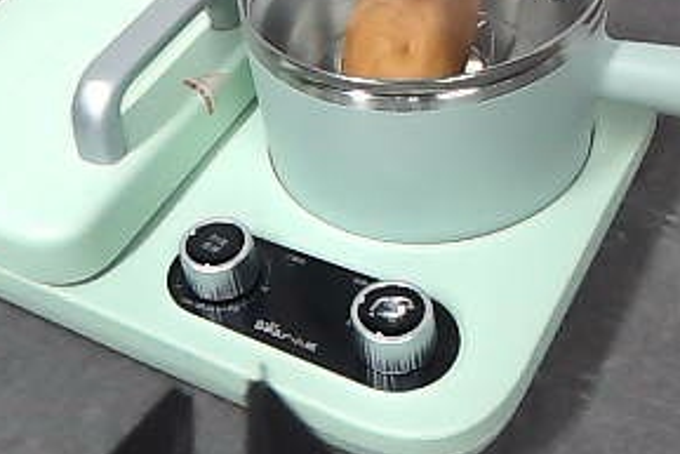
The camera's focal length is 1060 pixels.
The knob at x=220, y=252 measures 3.2 cm across.
